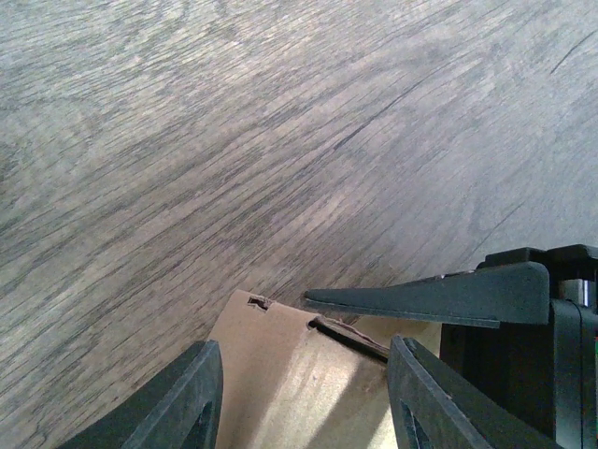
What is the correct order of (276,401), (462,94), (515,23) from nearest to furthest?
(276,401) → (462,94) → (515,23)

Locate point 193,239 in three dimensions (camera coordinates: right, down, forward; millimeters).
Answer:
(-49, 5, 165)

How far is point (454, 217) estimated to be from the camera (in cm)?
22.3

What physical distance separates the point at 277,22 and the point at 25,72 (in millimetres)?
113

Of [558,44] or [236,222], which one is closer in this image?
[236,222]

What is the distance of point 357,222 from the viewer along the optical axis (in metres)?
0.197

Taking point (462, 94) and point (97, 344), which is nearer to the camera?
point (97, 344)

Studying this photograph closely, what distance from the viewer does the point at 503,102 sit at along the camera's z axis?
0.800ft

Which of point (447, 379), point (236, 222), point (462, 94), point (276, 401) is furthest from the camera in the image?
point (462, 94)

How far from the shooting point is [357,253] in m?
0.196

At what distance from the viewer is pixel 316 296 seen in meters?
0.128

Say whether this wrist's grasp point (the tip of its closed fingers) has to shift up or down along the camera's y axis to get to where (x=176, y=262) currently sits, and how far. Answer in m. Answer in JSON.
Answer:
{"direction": "up", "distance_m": 0.019}

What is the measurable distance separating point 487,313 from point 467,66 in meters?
0.183

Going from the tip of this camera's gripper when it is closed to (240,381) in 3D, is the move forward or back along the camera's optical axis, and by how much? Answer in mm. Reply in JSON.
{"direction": "forward", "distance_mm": 24}

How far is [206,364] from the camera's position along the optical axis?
0.082 metres

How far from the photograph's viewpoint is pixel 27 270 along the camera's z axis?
0.140 m

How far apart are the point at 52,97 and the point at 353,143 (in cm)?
13.9

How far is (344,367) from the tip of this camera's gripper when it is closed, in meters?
0.015

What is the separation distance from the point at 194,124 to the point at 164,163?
0.022 m

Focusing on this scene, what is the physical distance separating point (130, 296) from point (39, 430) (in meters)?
0.058

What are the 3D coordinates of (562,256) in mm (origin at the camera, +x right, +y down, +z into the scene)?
(93, 10, 130)

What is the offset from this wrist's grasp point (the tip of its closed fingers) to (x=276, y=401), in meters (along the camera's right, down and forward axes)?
(-0.008, 0.014, 0.007)

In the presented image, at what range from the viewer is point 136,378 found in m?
0.153

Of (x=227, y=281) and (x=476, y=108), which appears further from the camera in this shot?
(x=476, y=108)

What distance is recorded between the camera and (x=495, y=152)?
0.239 metres

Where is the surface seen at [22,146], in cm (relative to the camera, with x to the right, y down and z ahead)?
(-11.0, -3.2, 14.2)

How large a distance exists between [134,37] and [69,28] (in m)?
0.024
